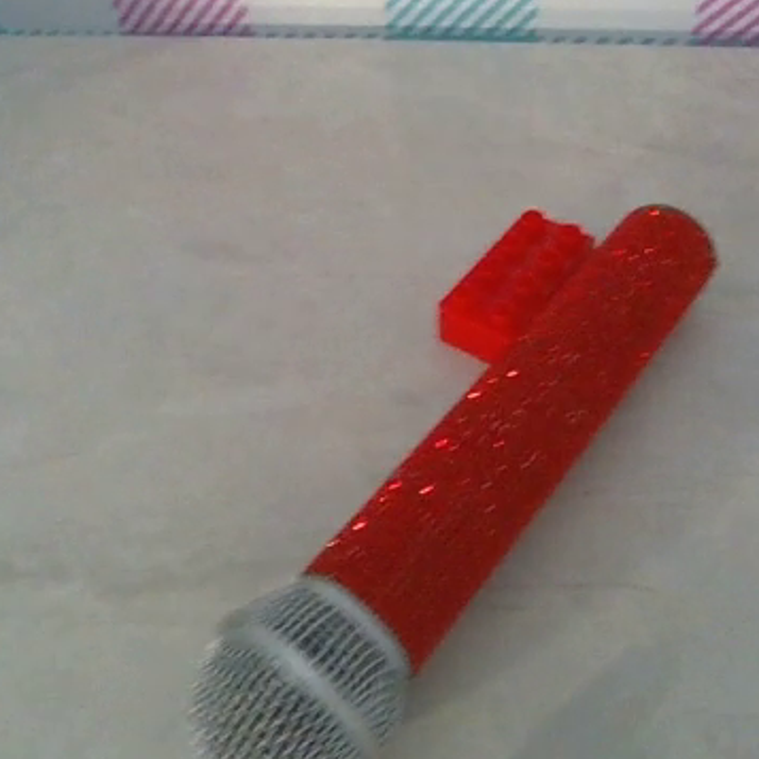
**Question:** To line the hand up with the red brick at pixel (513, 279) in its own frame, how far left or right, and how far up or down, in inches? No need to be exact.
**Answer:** To center the red brick at pixel (513, 279) on the tool axis, the gripper moves 2 inches right and 2 inches down.

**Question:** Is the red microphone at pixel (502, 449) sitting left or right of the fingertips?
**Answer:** Right for the red microphone at pixel (502, 449).

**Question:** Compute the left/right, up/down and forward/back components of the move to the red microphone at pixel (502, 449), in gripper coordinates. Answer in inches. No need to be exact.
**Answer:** Measured from the fingertips in the gripper's frame, the red microphone at pixel (502, 449) lies 1 inch right, 3 inches down and 5 inches forward.

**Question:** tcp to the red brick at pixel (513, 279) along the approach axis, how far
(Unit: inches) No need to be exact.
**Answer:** 8 inches more.

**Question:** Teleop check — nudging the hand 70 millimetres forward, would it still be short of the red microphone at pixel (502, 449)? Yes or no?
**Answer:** Yes

